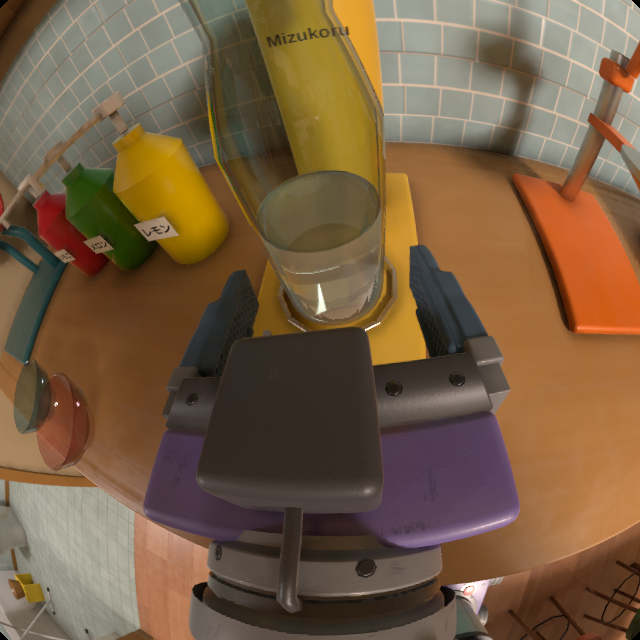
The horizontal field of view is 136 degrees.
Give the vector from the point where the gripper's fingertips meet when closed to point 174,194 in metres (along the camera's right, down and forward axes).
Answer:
(-0.148, -0.097, 0.061)

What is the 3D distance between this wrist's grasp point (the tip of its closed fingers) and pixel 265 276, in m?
0.11

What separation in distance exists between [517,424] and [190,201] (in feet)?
1.20

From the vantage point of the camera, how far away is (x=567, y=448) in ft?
0.47

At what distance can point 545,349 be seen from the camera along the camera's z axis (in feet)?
0.61

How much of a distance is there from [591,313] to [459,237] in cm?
16.9

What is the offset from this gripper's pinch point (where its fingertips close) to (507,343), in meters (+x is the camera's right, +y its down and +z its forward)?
(0.159, 0.046, 0.040)

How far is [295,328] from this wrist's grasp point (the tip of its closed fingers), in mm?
79

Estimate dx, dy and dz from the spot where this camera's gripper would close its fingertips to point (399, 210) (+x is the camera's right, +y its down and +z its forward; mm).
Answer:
(79, -90, 105)

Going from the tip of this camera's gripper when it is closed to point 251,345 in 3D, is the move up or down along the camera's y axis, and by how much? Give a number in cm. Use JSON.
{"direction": "down", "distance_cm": 3.1}

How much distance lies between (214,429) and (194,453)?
0.093 ft

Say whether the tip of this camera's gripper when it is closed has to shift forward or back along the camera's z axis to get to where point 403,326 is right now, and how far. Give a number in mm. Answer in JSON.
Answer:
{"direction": "forward", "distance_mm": 51}

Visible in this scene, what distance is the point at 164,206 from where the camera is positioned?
0.717 ft

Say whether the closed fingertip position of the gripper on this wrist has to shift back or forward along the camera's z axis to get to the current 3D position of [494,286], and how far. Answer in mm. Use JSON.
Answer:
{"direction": "forward", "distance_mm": 65}

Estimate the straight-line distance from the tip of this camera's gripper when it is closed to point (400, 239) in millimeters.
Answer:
125

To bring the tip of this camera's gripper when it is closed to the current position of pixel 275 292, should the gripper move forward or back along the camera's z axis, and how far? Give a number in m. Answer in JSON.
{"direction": "forward", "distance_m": 0.086}

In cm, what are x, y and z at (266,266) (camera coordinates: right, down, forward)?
(-5.3, -5.3, 26.1)

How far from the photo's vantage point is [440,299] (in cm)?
10.4

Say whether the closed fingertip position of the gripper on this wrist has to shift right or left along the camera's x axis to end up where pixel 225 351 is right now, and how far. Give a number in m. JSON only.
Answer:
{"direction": "left", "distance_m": 0.049}

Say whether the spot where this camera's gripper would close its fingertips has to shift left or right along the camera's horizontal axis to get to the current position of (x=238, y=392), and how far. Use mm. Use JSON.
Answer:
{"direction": "left", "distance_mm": 21}
